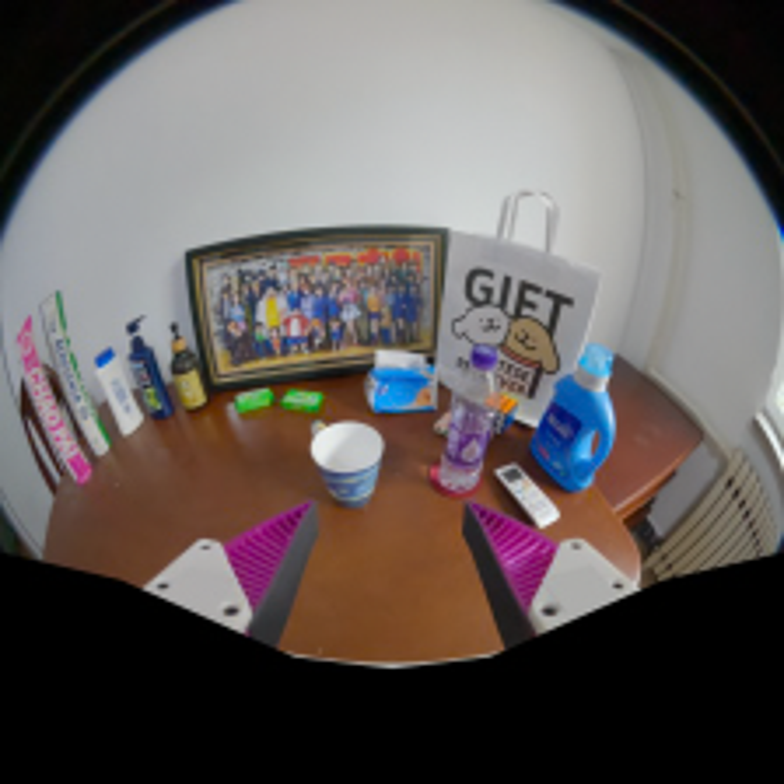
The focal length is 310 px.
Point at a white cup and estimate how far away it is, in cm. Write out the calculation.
Position in the image: (348, 460)
Edges: (348, 421), (348, 505)
Size in the image = 505 − 421 = 84 px
Real size ≈ 12.0 cm
Distance = focal length × real size ÷ size in the image = 310 × 12.0 ÷ 84 = 44.3 cm
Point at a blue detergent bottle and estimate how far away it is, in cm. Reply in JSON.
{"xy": [582, 414], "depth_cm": 40.1}
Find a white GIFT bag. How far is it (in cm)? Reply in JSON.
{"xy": [512, 309], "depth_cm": 51.8}
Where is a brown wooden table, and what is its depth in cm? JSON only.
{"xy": [386, 579], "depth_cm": 34.1}
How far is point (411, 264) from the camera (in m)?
0.675
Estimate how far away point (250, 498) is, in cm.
43.0
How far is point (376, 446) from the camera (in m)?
0.407
